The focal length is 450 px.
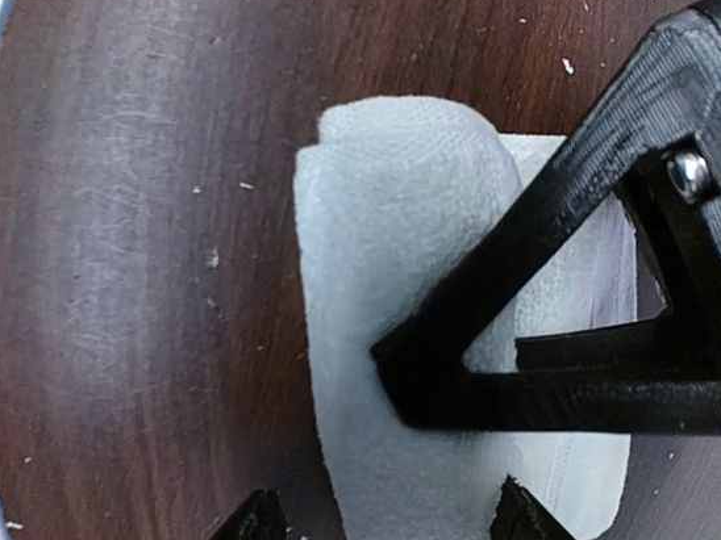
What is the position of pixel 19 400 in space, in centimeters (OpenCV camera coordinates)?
(-9.6, 3.6, 9.6)

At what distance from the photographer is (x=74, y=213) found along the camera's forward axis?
3.62 inches

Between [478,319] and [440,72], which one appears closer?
[478,319]

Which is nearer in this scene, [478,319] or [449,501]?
[478,319]

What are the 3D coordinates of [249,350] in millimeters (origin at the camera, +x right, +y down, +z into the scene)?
(-28, 20, 108)

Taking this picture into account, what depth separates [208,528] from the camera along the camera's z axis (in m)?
0.116

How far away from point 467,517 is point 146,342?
8.9cm

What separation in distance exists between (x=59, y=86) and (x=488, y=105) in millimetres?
110

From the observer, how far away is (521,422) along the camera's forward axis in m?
0.069

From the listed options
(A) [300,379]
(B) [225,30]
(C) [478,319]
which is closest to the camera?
(C) [478,319]

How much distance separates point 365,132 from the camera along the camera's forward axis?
0.095 m

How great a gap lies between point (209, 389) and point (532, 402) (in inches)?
3.10

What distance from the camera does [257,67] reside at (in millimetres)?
96

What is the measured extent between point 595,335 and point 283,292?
74 mm

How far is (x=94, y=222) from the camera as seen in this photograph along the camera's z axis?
94mm

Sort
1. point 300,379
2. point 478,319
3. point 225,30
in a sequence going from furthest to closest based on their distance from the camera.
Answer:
1. point 300,379
2. point 225,30
3. point 478,319

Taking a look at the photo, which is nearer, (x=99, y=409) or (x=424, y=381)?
(x=424, y=381)

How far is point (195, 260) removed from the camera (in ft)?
0.333

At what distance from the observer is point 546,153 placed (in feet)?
0.364

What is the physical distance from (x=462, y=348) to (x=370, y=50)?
0.074 metres

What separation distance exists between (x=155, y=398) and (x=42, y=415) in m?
0.037

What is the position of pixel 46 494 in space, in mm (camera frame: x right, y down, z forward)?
(-98, 68, 102)

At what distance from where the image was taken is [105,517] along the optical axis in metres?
0.108
